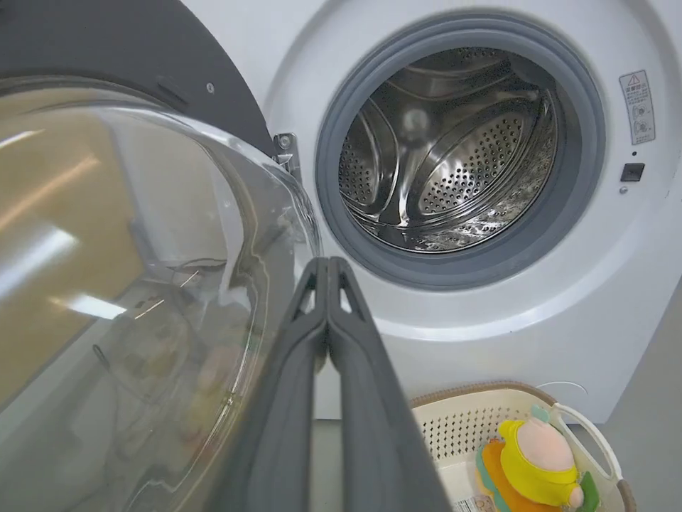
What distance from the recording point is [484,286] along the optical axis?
497 mm

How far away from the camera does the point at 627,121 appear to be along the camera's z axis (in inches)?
14.57

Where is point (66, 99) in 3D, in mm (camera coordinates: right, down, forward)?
(-145, -83, 173)

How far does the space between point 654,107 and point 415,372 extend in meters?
0.463

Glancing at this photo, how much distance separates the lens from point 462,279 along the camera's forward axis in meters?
0.496

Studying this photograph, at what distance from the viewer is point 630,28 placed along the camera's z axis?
1.063 ft

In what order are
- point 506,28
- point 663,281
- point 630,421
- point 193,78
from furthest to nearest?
point 630,421
point 663,281
point 506,28
point 193,78

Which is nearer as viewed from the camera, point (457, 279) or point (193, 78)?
point (193, 78)

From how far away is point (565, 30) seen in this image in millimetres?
333

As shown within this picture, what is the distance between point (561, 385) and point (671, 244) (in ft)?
0.879

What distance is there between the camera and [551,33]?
1.100ft

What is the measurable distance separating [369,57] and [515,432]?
0.537 metres

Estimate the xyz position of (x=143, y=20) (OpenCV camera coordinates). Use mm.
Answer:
(-125, -149, 208)

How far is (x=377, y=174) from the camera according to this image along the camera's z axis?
2.670ft

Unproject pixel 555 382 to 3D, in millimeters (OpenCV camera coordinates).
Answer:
(340, 202, 554)

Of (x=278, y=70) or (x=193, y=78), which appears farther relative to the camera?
(x=278, y=70)

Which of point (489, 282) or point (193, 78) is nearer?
point (193, 78)

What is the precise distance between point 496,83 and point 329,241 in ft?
1.684

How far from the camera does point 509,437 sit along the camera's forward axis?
0.509m

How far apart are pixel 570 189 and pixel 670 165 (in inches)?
4.12

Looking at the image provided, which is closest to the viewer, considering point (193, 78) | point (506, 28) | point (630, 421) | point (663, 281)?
point (193, 78)

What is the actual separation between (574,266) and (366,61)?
1.239ft

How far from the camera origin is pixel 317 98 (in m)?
0.388
